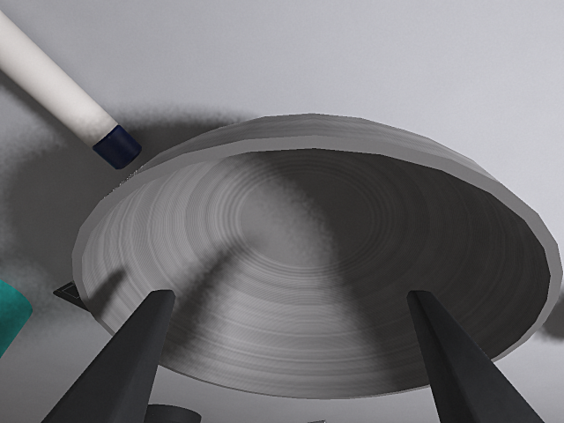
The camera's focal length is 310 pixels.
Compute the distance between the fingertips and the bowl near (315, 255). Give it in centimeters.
7.2
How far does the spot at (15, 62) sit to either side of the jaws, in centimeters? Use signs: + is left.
9.3
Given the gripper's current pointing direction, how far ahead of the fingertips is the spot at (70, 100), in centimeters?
5.1
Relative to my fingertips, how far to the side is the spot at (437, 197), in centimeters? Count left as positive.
-5.9
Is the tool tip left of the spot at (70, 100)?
No.
